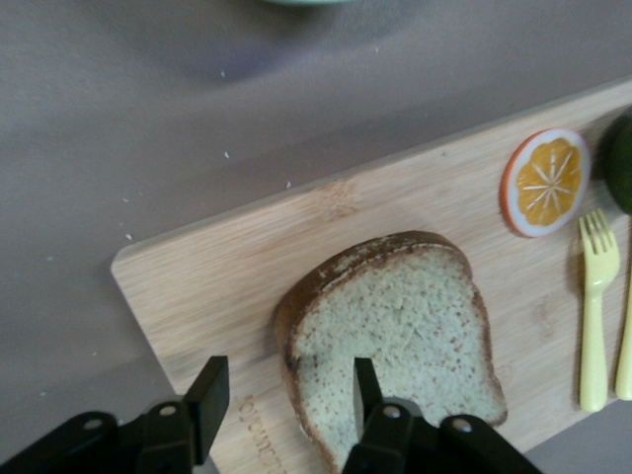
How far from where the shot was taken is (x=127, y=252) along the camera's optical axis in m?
0.159

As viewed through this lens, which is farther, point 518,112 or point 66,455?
point 518,112

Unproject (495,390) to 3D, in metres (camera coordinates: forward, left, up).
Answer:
(0.219, -0.102, -0.088)

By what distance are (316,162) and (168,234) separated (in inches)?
2.92

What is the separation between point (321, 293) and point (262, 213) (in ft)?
0.141

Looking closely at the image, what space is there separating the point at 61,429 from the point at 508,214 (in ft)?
0.683

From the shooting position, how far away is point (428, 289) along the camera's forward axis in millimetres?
183

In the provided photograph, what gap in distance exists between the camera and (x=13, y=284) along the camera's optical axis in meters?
0.156

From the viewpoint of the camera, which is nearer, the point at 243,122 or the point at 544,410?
the point at 243,122

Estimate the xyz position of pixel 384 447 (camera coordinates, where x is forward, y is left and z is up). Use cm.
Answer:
(9.4, -1.6, -5.2)

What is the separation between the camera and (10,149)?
0.469 ft

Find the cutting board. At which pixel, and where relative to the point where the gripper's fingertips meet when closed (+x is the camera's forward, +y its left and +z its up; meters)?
(227, 286), offset (0.006, 0.030, 0.038)

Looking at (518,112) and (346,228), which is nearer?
(346,228)

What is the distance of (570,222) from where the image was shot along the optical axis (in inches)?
8.66

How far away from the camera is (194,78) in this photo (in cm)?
15.4

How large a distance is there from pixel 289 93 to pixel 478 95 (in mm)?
100

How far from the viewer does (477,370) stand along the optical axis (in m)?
0.210

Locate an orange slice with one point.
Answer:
[545, 182]

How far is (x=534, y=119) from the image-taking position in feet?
0.640
